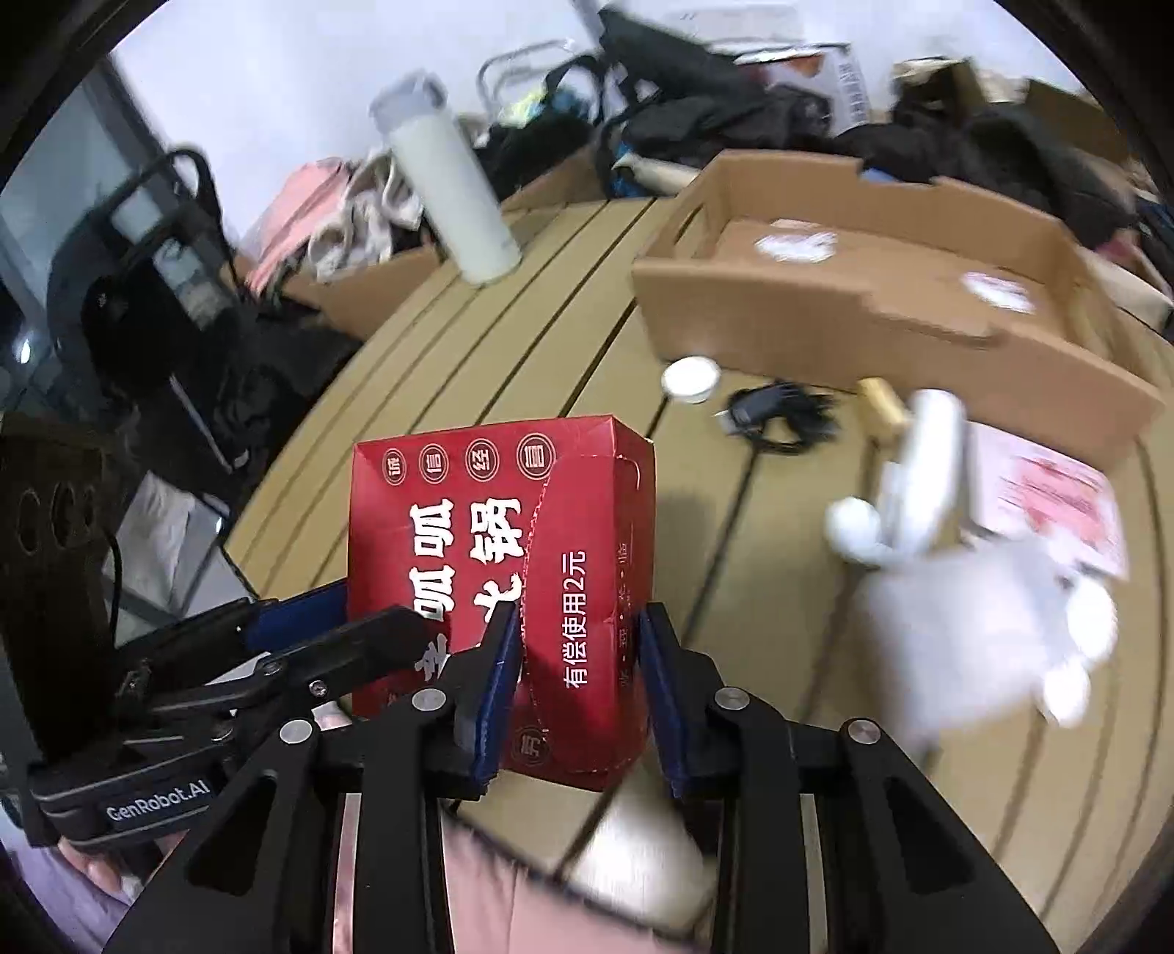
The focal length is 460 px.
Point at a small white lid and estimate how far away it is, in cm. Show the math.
Location: (690, 378)
Edge pixels: (660, 380), (719, 380)
Size in the image = 719 - 660 = 59 px
Actual size ≈ 3.3 cm
Distance = focal length * actual size / size in the image = 460 * 3.3 / 59 = 25.7 cm
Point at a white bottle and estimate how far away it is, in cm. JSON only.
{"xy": [455, 198], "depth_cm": 33.3}
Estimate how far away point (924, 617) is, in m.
0.115
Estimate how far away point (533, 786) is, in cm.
15.9
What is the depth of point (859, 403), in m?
0.198
